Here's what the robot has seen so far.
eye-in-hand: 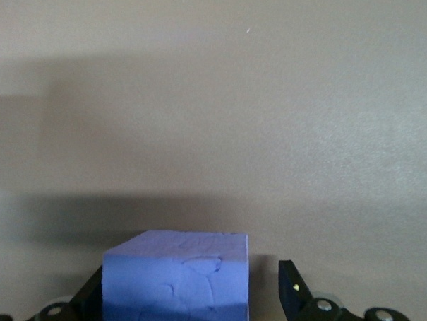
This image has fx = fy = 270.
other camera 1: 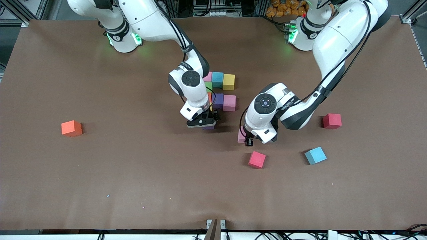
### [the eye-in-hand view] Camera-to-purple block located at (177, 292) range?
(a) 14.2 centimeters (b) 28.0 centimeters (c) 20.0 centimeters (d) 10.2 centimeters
(d) 10.2 centimeters

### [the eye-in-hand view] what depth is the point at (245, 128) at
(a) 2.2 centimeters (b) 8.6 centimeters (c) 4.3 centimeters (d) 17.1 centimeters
(d) 17.1 centimeters

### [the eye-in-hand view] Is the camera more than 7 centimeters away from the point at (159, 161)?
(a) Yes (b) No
(a) Yes

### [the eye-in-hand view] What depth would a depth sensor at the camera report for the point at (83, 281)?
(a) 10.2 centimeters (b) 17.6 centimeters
(b) 17.6 centimeters

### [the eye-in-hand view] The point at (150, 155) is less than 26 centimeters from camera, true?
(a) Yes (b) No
(a) Yes

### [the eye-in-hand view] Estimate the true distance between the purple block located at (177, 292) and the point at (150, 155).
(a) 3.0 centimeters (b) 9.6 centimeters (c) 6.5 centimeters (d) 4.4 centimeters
(b) 9.6 centimeters

